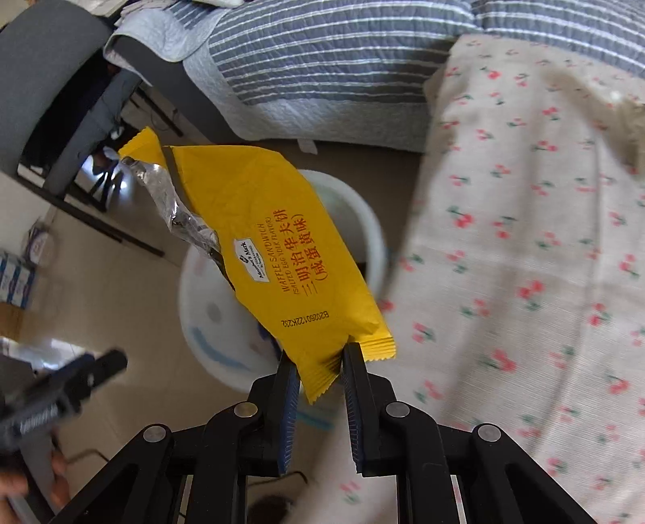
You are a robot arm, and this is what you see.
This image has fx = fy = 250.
the surface at (x=378, y=400) depth ... 8 cm.
more remote of the surface at (x=119, y=223) and the surface at (x=558, y=317) ... The surface at (x=119, y=223).
the surface at (x=352, y=105) distance from viewpoint ... 43 cm.
distance from camera to the surface at (x=496, y=192) ... 17 cm.
the surface at (x=287, y=240) camera depth ... 12 cm.
the surface at (x=241, y=411) range from camera ... 7 cm.
